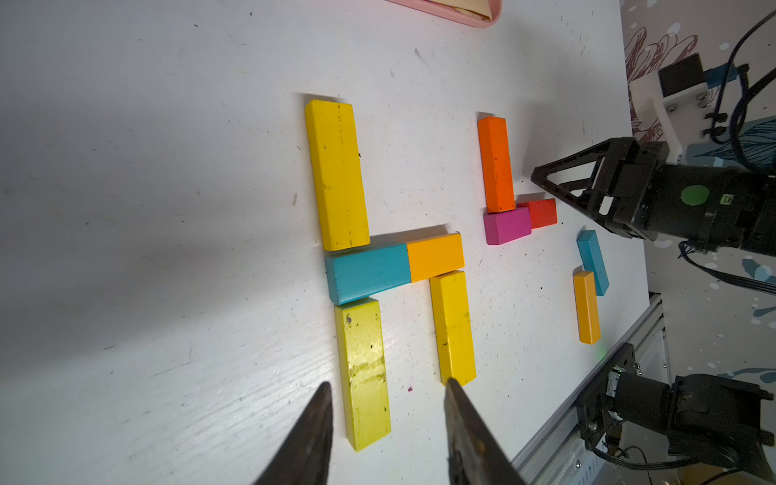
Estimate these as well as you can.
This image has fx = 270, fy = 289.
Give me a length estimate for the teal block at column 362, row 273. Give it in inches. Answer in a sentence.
The length of the teal block at column 362, row 273 is about 2.4 inches.
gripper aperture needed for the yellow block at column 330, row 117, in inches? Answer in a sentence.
From the image, the width of the yellow block at column 330, row 117 is estimated at 1.2 inches.
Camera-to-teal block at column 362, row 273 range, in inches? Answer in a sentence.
The teal block at column 362, row 273 lies at roughly 7.2 inches from the camera.
